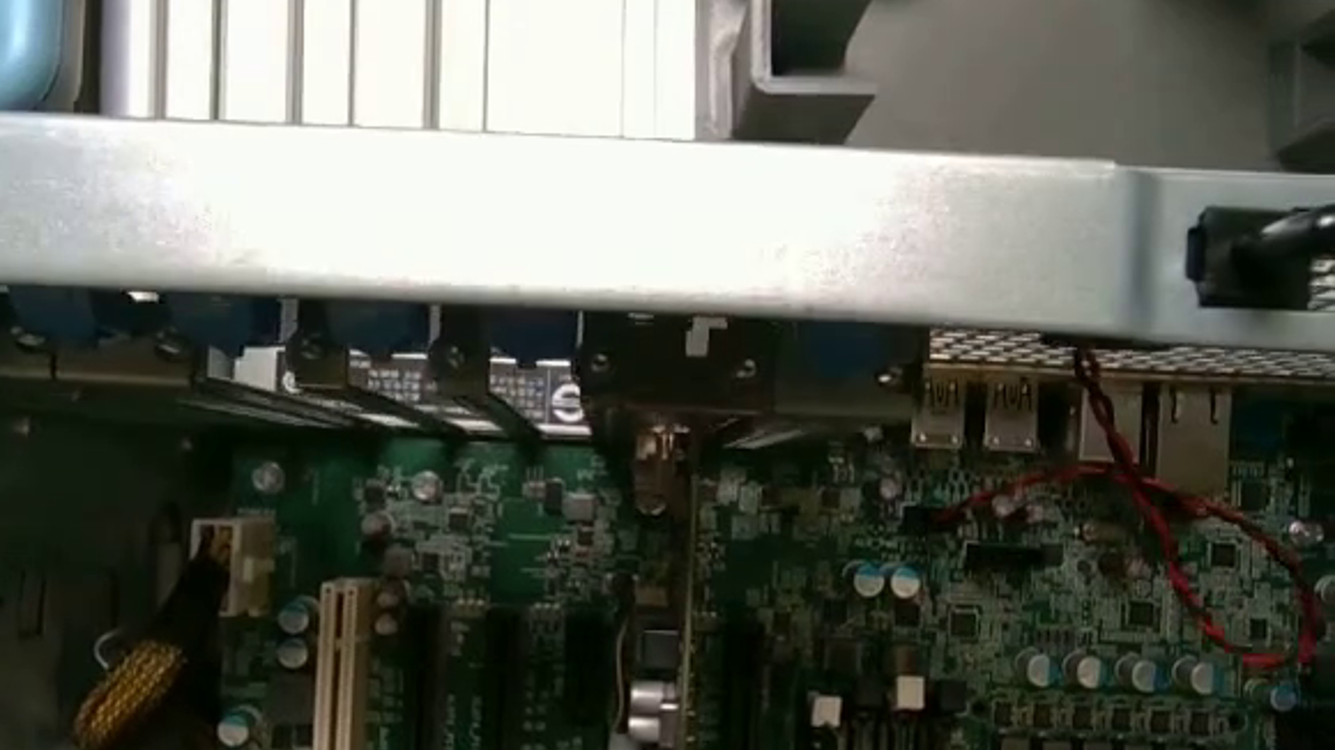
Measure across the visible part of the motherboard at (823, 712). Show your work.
Real size ≈ 27.4 cm
Endpoints: (223, 687), (1274, 731)
Apparent size = √((1274 - 223)² + (731 - 687)²) = 1052 px
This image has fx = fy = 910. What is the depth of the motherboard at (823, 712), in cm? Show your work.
Depth = focal length · real size / apparent size = 910 · 27.4 / 1052 = 23.7 cm
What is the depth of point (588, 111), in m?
0.257
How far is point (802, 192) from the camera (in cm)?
8.5
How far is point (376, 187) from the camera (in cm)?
8.6
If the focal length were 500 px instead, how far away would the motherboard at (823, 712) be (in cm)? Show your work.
Depth = focal length · real size / apparent size = 500 · 27.4 / 1052 = 13.0 cm
